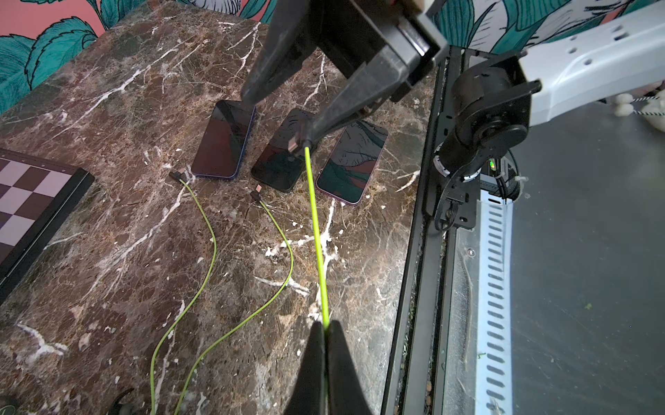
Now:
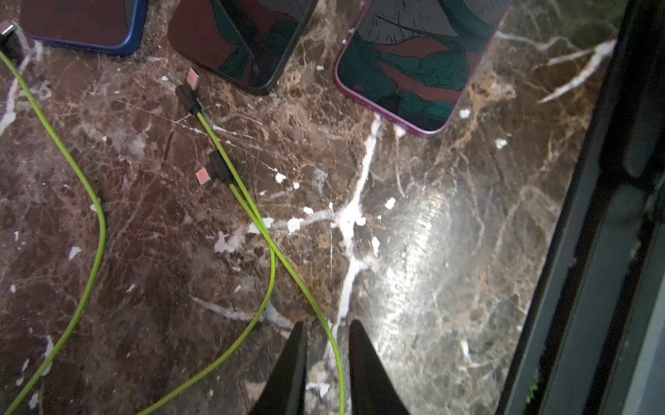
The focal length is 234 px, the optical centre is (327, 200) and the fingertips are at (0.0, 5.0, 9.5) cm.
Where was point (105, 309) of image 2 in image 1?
[212, 285]
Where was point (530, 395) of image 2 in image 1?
[409, 317]
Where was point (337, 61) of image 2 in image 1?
[317, 179]
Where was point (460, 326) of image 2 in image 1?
[375, 282]
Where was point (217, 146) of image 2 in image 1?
[268, 212]
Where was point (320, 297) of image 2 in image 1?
[313, 273]
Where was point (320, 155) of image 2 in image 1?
[311, 214]
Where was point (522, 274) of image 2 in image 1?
[398, 257]
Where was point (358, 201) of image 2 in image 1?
[327, 231]
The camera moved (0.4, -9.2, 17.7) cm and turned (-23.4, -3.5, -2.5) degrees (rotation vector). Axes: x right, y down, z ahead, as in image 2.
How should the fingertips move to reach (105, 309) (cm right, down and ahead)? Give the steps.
In image 1: (212, 285)
Lens distortion: small
Corrected for the turn = (212, 285) rotated by (23.4, 3.5, 2.5) degrees = (234, 181)
Disparity in x = 234 − 105 = 129 px
Pixels from centre = 234 − 327 = -93 px
Depth = (focal length × move right − pixels from centre × move ahead) ÷ disparity = (234 × 0.4 − (-93) × 17.7) ÷ 129 = (93.6 − (-1646.1)) ÷ 129 = 1739.7 ÷ 129 = 13.5 cm
Right of the camera ≈ -12.8 cm
Down from the camera ≈ 5.9 cm
Offset = (right, down, depth) − fingertips = (-12.8, 5.9, 13.5) − (0.0, 5.0, 9.5) = (-12.8, 0.9, 4.0) cm
Would closing now pinch that exact spot? no
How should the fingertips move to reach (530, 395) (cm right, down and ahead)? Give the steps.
In image 1: (409, 317)
Lens distortion: small
Corrected for the turn = (409, 317) rotated by (23.4, 3.5, 2.5) degrees = (413, 218)
Disparity in y = 218 − 395 = -177 px
Pixels from centre = 218 − 200 = 18 px
Depth = (focal length × move down − pixels from centre × move ahead) ÷ disparity = (234 × (-9.2) − 18 × 17.7) ÷ (-177) = (-2152.8 − 318.6) ÷ (-177) = -2471.4 ÷ (-177) = 14.0 cm
Right of the camera ≈ 12.2 cm
Down from the camera ≈ 11.0 cm
Offset = (right, down, depth) − fingertips = (12.2, 11.0, 14.0) − (0.0, 5.0, 9.5) = (12.2, 6.0, 4.5) cm
Would closing now pinch that exact spot? no
